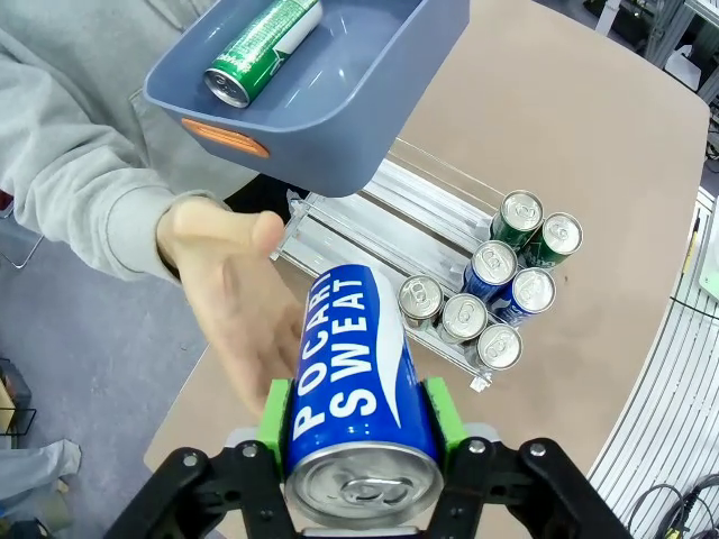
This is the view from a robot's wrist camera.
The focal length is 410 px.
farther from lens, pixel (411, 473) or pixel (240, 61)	Pixel (240, 61)
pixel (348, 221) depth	24.1 inches
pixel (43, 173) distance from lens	12.3 inches
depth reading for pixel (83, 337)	62.5 inches
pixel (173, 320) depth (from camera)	61.6 inches
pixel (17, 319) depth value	65.7 inches
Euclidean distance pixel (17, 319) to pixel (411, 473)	98.9 inches
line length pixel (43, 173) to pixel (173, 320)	53.9 inches
